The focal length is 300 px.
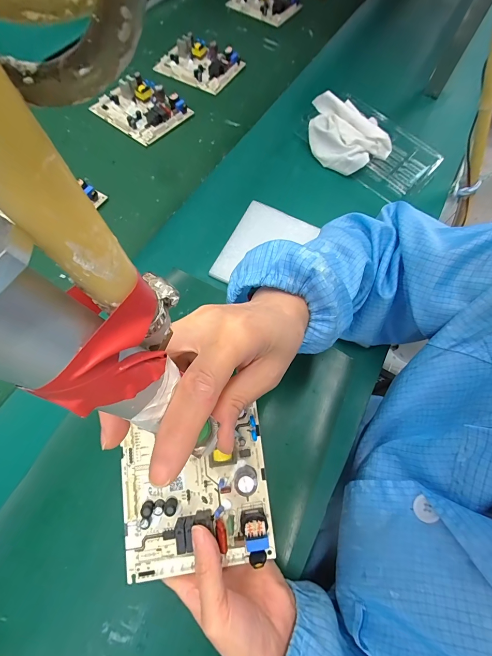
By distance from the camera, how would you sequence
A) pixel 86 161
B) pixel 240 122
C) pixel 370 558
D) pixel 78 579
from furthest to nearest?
pixel 240 122 → pixel 86 161 → pixel 78 579 → pixel 370 558

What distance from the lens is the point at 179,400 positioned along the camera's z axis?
12.4 centimetres

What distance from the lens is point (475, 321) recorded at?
24.3cm

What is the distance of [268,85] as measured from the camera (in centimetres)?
60.8

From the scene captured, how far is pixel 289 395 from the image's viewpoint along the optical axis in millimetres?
351

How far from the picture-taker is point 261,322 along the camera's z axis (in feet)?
0.55

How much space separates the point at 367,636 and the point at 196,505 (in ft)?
0.49

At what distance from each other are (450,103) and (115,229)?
673 mm

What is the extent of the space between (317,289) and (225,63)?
25.24 inches

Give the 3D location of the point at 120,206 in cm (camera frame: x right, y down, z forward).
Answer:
(-19.0, -18.4, 45.1)

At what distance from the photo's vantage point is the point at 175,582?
23.3 cm

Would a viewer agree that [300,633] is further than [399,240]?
No

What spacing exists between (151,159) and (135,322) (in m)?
0.49

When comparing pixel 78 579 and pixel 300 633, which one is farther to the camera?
pixel 78 579

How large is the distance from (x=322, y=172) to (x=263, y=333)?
0.44 m

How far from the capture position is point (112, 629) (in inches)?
9.96

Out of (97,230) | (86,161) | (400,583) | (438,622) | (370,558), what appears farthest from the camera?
(86,161)

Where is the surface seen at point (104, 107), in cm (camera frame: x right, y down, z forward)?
(-25.5, -39.8, 53.7)

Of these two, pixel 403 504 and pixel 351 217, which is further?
pixel 351 217

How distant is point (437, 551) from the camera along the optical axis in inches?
7.62

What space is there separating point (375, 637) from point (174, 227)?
1.491 feet

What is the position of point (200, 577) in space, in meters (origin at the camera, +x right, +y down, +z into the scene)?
(-0.032, 0.176, 0.210)

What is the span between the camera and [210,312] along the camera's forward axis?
0.547 ft
